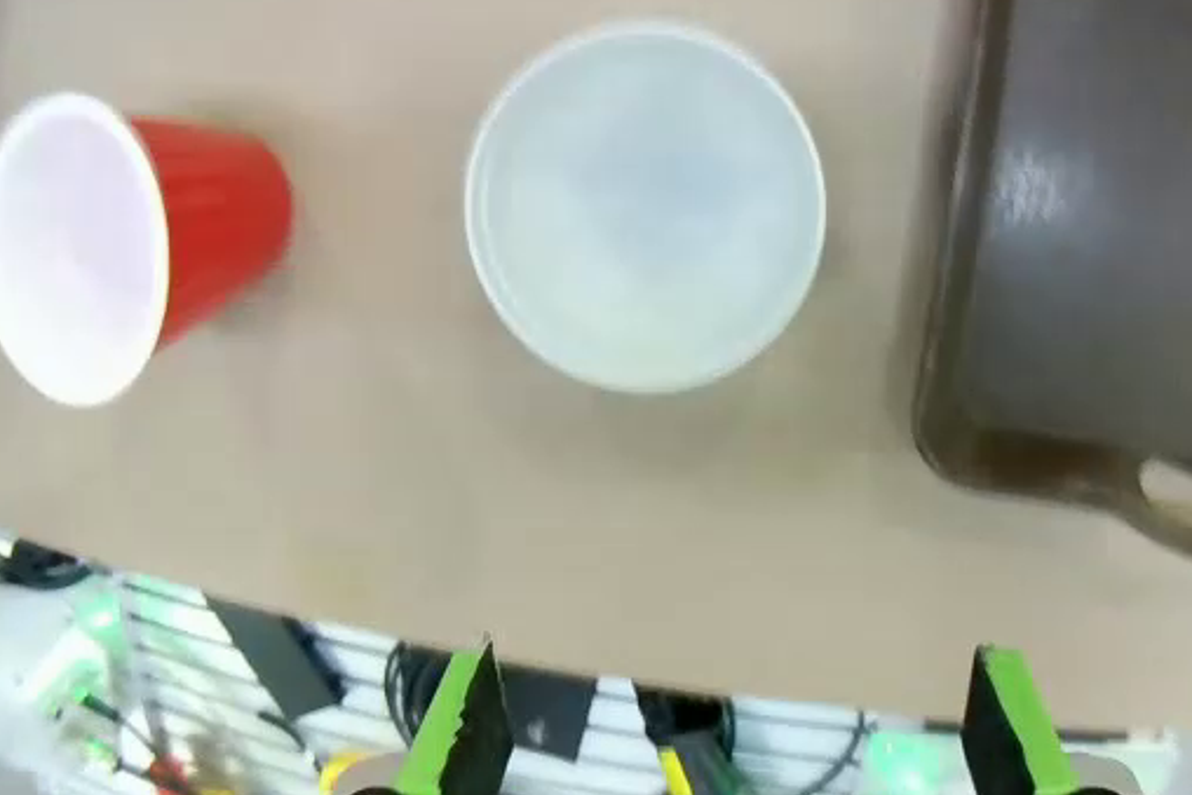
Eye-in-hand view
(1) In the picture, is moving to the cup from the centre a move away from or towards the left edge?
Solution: towards
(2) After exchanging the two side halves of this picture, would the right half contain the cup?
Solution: yes
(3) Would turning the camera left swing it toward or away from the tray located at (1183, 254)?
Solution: away from
